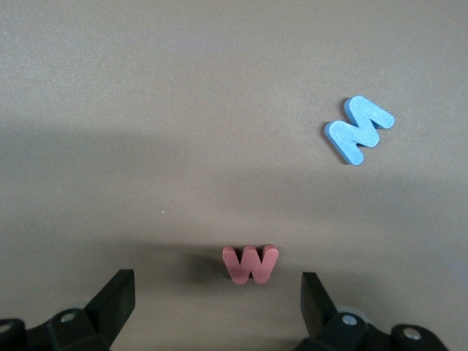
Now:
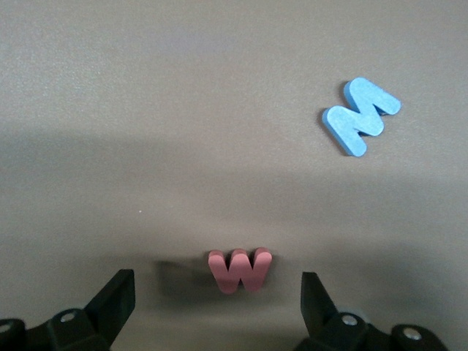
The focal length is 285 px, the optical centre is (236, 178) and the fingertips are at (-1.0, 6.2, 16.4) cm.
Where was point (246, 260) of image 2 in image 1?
[256, 256]
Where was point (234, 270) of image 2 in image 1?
[245, 264]
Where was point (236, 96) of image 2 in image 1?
[243, 107]
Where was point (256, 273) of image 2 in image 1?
[264, 267]
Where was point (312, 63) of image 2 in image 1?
[316, 82]
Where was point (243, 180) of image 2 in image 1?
[251, 183]
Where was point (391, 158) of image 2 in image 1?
[386, 166]
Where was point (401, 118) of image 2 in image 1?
[395, 131]
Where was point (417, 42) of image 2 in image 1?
[411, 63]
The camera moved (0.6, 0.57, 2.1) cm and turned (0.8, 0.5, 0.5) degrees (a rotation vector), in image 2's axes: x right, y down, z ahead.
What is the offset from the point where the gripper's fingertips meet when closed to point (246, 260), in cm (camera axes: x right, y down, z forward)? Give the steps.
Same point in image 1: (256, 256)
Lens distortion: small
With the camera's turn undone = (256, 256) rotated by (-0.8, -0.5, -0.5) degrees = (254, 260)
Shift in x = 254 - 246 = 8 px, too small to triangulate
Depth ≈ 16.0 cm
Right of the camera = (x - centre x) * depth / focal length = (246 - 236) * 16.0 / 285 = 0.6 cm
Down from the camera = (y - centre y) * depth / focal length = (260 - 178) * 16.0 / 285 = 4.6 cm
Offset = (right, down, depth) - fingertips = (0.6, 4.6, 16.0) - (-1.0, 6.2, 16.4) = (1.6, -1.6, -0.4) cm
If I closed now, would that point be between the fingertips? maybe
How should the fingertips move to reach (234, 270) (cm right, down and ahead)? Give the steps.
Same point in image 1: (245, 264)
Lens distortion: small
With the camera's turn undone = (245, 264) rotated by (-0.8, -0.5, -0.5) degrees = (243, 268)
Shift in x = 243 - 234 = 9 px, too small to triangulate
Depth ≈ 16.0 cm
Right of the camera = (x - centre x) * depth / focal length = (234 - 236) * 16.0 / 285 = -0.1 cm
Down from the camera = (y - centre y) * depth / focal length = (270 - 178) * 16.0 / 285 = 5.2 cm
Offset = (right, down, depth) - fingertips = (-0.1, 5.2, 16.0) - (-1.0, 6.2, 16.4) = (0.9, -1.0, -0.4) cm
If I closed now, would that point be between the fingertips? maybe
